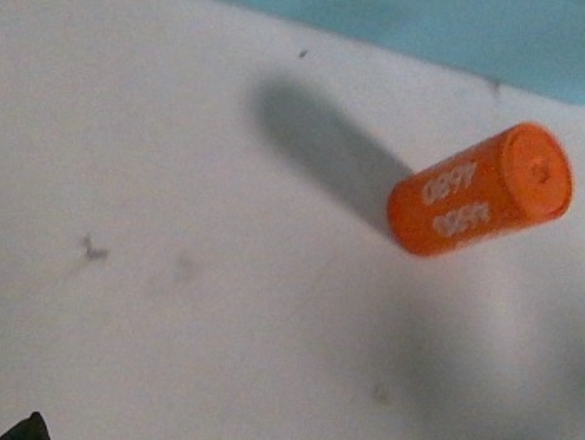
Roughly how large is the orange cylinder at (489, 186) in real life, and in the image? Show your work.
Physical span: about 8.9 cm
Endpoints: (390, 220), (568, 161)
Apparent span = sqrt((568 - 390)^2 + (220 - 161)^2) = 188 px
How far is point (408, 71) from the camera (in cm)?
38.6
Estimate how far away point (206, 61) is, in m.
0.326
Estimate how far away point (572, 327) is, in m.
0.414
